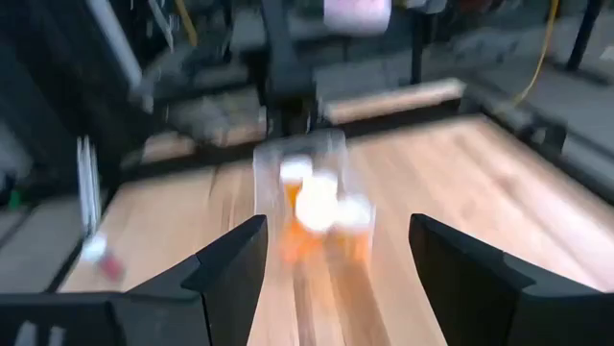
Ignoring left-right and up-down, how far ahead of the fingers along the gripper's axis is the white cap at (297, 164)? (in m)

0.326 metres

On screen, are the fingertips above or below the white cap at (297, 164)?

below

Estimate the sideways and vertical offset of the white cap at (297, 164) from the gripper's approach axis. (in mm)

left: 34 millimetres, then down: 91 millimetres

